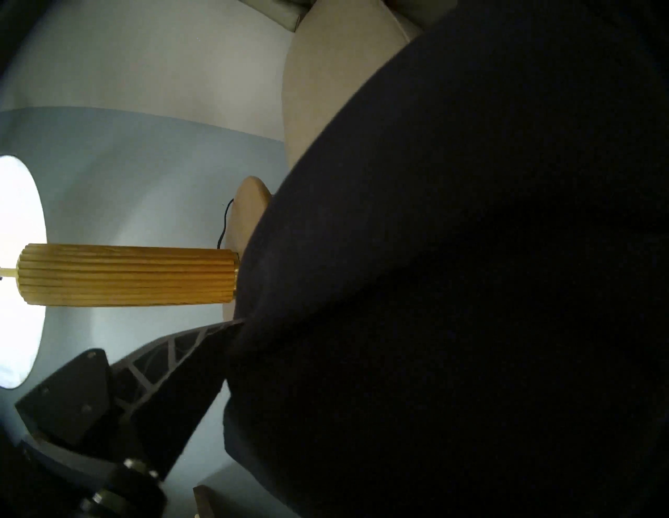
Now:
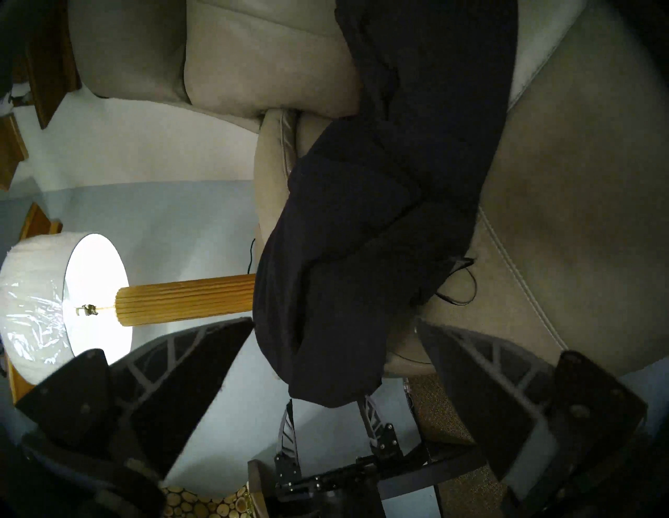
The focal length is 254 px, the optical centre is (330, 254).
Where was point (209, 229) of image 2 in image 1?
[164, 179]
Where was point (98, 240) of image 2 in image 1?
[14, 168]
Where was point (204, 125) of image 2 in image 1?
[186, 44]
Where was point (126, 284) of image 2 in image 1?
[40, 241]
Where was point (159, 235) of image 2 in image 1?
[97, 177]
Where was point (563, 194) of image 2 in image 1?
out of view
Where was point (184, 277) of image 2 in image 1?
[122, 242]
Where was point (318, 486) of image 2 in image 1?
out of view
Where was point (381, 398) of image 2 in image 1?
hidden
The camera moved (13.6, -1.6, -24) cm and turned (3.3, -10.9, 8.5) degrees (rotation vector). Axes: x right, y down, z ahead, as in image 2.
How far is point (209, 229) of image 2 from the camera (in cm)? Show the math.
Same point in image 1: (164, 179)
Lens distortion: too large to triangulate
Estimated depth ≈ 127.8 cm
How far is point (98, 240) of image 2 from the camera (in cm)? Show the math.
Same point in image 1: (14, 168)
Lens distortion: too large to triangulate
Estimated depth ≈ 67.2 cm
